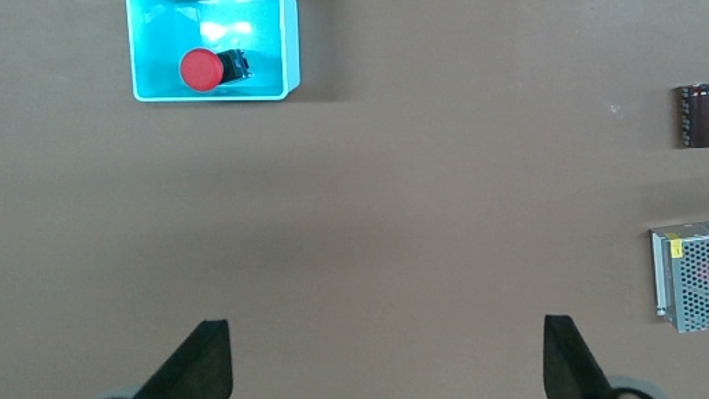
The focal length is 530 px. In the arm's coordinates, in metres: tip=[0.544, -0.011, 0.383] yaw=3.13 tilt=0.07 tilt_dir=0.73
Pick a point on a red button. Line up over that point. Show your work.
Red button: pixel (202, 69)
Going straight down, the gripper lands at: (433, 138)
Gap right in the image ≈ -0.200 m
Gap up in the image ≈ 0.077 m
Image right, in the arm's axes = (cos(yaw), sin(yaw)) = (cos(3.13), sin(3.13)) = (-1.000, 0.012)
Image up, in the arm's axes = (-sin(yaw), cos(yaw)) = (-0.012, -1.000)
Move = gap right × image right + gap up × image up = -0.200 × (-1.000, 0.012) + 0.077 × (-0.012, -1.000) = (0.199, -0.079) m
New position = tip + move = (0.544, -0.011) + (0.199, -0.079) = (0.743, -0.090) m
Distance to move = √(0.199² + (-0.079)²) = 0.214 m
Already lined up (within 0.02 m)? 0.214 ≥ 0.02, so no
